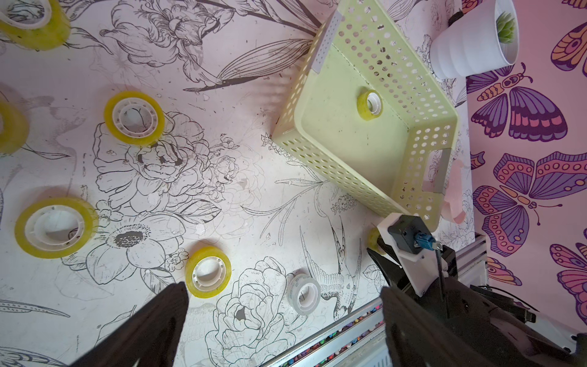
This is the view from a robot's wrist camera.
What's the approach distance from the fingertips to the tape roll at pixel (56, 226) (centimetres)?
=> Approx. 8.2 centimetres.
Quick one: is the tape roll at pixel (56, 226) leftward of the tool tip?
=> Yes.
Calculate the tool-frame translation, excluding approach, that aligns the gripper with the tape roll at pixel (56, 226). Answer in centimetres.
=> Left by 20.3 centimetres and down by 2.8 centimetres.
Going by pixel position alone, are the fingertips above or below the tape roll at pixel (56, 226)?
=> Below.
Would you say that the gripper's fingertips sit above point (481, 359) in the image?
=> Yes.
